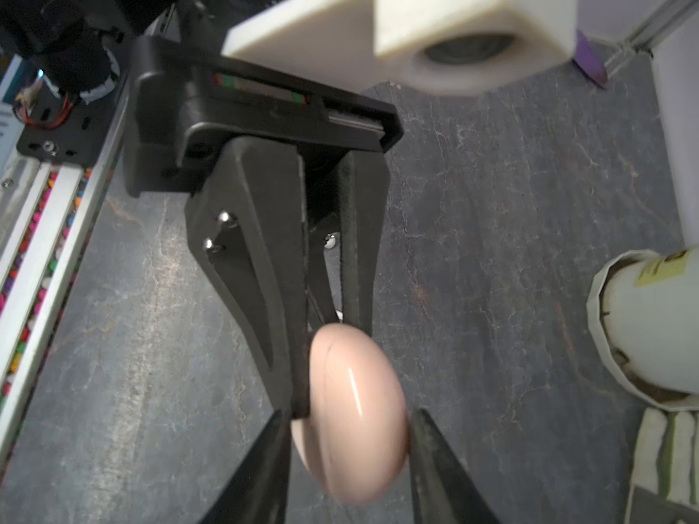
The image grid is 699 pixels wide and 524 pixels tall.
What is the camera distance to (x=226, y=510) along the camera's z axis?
0.211 feet

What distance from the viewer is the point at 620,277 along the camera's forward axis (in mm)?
381

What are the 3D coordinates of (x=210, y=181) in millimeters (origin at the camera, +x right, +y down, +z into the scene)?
(-45, -24, 104)

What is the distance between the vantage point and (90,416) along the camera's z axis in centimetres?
29.0

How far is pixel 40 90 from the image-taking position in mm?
335

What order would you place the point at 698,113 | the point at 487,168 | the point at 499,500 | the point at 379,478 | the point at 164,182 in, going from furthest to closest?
1. the point at 698,113
2. the point at 487,168
3. the point at 499,500
4. the point at 164,182
5. the point at 379,478

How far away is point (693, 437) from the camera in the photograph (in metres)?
0.362

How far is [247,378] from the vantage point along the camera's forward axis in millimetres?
316

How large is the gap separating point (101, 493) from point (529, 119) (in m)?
0.602

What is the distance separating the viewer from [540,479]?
0.338 m

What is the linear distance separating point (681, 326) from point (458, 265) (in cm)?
19.8

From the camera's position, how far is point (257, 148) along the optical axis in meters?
0.092

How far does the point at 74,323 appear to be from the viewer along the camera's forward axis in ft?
0.993

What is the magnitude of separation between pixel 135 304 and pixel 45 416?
105 millimetres

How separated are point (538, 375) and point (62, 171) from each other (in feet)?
1.778

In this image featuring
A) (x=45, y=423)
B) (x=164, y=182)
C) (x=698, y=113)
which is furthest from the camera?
(x=698, y=113)

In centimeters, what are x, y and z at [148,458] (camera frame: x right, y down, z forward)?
(-17.3, 15.7, 29.0)

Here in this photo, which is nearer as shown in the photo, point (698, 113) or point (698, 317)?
point (698, 317)

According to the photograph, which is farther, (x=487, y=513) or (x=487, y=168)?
(x=487, y=168)

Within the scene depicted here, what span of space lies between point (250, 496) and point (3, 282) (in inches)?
15.12

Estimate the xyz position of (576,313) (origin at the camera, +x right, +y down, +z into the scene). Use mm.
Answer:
(264, 55, 386)

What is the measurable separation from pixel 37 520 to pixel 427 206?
44.0 centimetres

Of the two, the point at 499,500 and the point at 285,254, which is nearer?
the point at 285,254
